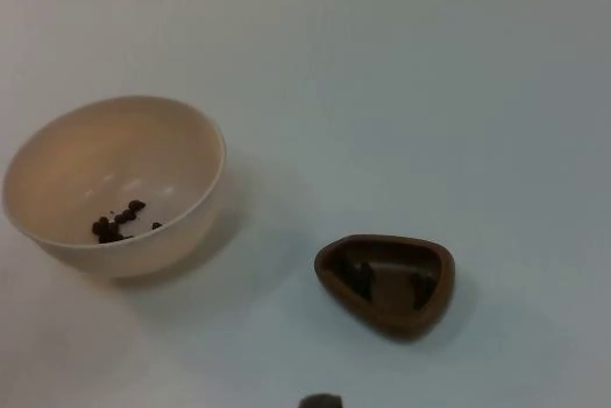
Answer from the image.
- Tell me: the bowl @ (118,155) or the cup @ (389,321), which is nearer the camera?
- The cup is closer.
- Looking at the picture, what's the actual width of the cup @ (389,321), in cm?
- I'd put it at 8.9 cm.
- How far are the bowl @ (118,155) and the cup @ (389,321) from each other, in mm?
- Close to 250 mm.
